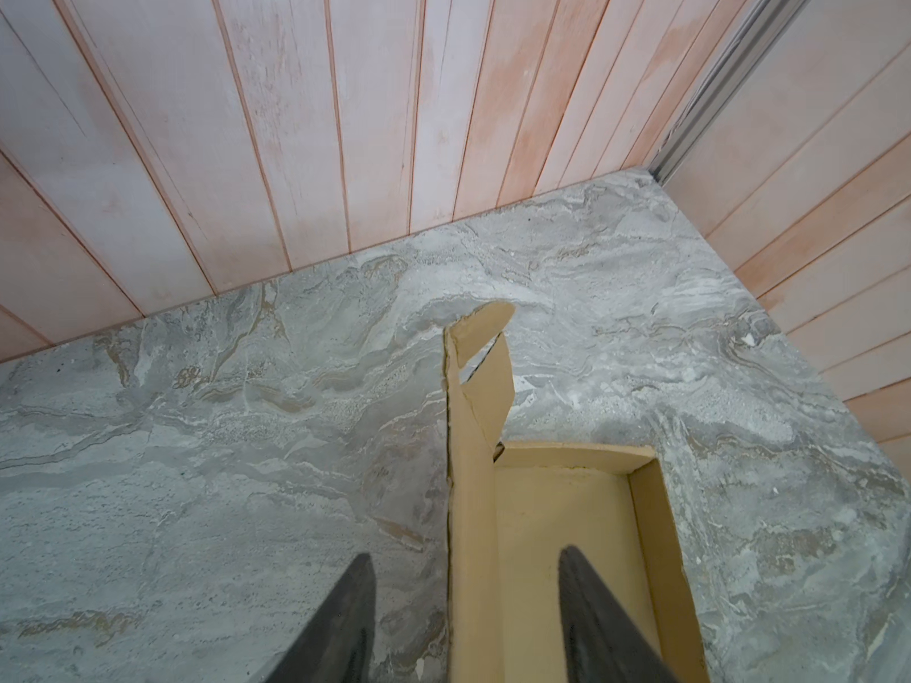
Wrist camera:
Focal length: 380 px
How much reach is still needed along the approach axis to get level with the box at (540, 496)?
21.7cm from the fingertips.
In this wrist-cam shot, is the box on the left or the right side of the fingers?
That's right.
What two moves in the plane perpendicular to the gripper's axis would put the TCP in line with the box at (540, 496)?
It's 7.7cm to the right and 20.2cm down.
